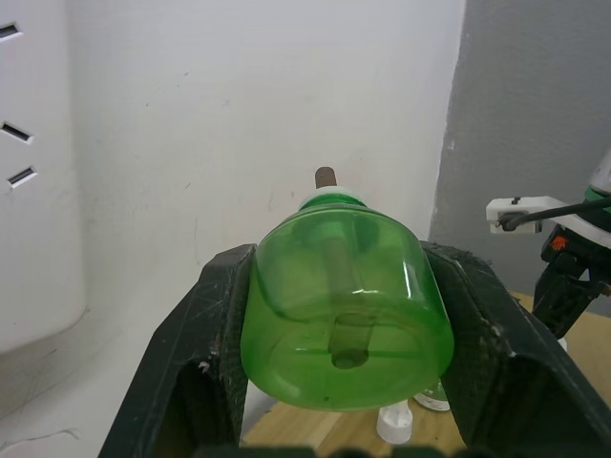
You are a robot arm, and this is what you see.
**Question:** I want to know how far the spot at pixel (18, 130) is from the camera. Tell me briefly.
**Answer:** It's roughly 11.9 centimeters from the lens.

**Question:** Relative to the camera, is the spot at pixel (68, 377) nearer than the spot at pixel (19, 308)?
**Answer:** No.

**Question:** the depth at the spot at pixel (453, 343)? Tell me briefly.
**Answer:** Approximately 7.2 centimeters.

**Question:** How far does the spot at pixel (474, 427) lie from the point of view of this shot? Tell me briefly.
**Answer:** About 6.7 centimeters.

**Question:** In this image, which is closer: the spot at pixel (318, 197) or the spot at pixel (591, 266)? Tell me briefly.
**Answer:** The spot at pixel (318, 197), it seems.

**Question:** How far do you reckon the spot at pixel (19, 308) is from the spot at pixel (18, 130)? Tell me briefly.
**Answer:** Just about 6.0 centimeters.

